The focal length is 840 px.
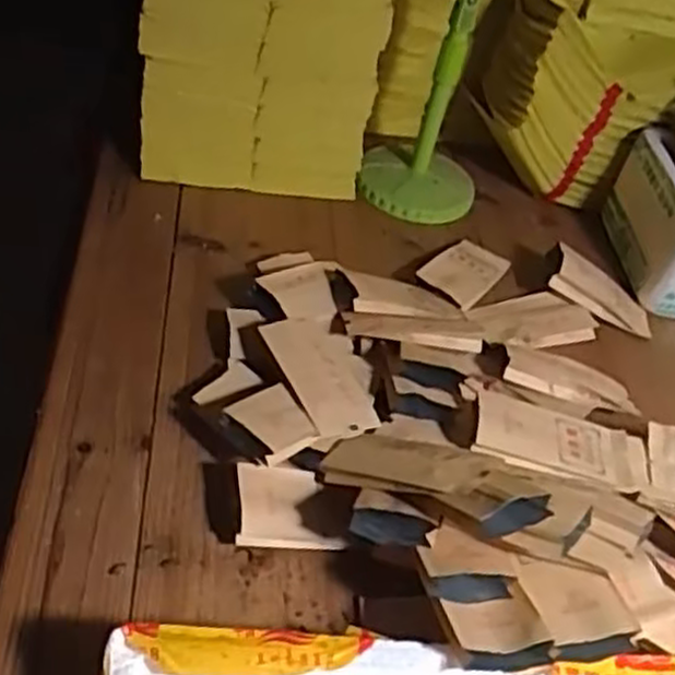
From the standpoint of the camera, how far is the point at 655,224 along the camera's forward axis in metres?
0.81

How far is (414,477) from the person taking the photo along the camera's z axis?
1.779ft

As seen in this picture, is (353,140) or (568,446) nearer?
(568,446)

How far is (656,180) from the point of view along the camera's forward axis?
0.84 meters

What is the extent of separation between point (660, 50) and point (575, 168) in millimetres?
197

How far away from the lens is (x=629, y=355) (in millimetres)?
781

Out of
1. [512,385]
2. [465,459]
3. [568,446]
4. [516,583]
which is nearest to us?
[516,583]

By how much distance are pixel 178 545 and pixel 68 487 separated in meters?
0.09

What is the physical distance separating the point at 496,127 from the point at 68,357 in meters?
0.52

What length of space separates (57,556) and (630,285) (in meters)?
0.60

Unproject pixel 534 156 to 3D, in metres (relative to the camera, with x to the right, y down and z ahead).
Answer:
(0.206, -0.191, 0.904)

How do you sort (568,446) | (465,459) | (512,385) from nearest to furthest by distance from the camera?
1. (465,459)
2. (568,446)
3. (512,385)

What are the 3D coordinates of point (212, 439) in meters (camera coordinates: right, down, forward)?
(-0.091, 0.074, 0.609)

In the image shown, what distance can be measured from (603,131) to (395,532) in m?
0.54

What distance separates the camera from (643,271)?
2.695 ft

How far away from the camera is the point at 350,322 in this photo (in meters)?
0.70

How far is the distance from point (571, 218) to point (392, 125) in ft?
0.77

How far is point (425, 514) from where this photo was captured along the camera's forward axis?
1.731 ft

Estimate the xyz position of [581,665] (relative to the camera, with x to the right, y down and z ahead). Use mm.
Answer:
(135, 183, 488)

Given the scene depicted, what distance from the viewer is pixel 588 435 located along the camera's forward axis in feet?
2.04

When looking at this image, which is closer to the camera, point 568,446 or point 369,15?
point 568,446

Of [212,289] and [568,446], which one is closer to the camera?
[568,446]

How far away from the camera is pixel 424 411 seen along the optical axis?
0.63 metres
